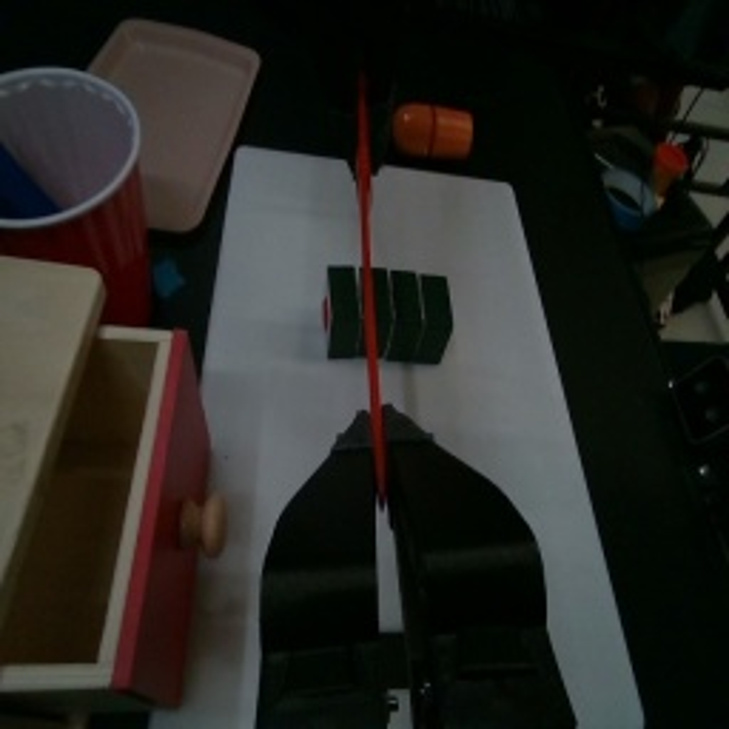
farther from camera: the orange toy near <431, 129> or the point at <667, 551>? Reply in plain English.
Farther: the orange toy near <431, 129>
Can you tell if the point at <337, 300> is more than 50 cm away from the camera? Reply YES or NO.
NO.
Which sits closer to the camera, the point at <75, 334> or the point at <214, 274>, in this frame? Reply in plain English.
The point at <75, 334> sits closer.
